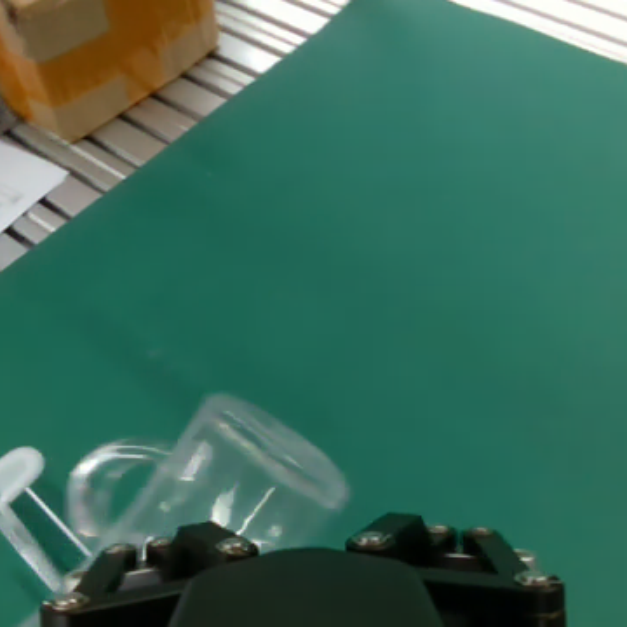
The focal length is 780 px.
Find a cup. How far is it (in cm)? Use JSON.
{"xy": [242, 476], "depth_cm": 50.8}
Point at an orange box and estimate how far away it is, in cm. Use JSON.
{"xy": [80, 54], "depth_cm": 67.4}
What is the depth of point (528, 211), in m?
0.637
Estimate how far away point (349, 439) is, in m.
0.525
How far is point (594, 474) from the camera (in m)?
0.501
